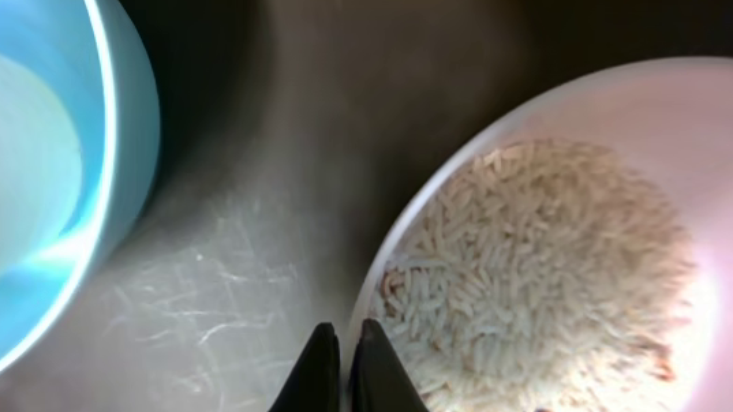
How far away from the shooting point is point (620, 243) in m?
0.127

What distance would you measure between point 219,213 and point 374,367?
7.1cm

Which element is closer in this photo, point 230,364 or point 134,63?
point 134,63

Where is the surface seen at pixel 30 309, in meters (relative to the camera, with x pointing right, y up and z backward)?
(-0.087, -0.027, -0.109)

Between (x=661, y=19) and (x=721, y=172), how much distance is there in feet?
0.142

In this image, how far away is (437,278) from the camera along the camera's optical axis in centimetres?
12.3

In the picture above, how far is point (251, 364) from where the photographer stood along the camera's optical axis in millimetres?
132

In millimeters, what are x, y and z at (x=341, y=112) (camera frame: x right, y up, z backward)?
(-7, 26, -122)

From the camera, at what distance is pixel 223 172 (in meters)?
0.123

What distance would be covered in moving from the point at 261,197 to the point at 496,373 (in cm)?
8.3

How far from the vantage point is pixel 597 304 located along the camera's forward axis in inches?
5.07

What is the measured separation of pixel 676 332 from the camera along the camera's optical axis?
5.16 inches

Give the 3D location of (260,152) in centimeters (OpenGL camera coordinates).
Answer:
(-3.0, 1.5, -12.3)

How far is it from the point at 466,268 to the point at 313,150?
53mm

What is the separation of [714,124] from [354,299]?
10.4 centimetres

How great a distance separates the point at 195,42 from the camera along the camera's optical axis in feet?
0.387

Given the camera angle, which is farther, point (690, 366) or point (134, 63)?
point (690, 366)

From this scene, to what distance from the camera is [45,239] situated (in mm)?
107

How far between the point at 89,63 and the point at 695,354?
188mm

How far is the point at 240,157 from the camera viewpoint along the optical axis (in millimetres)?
123
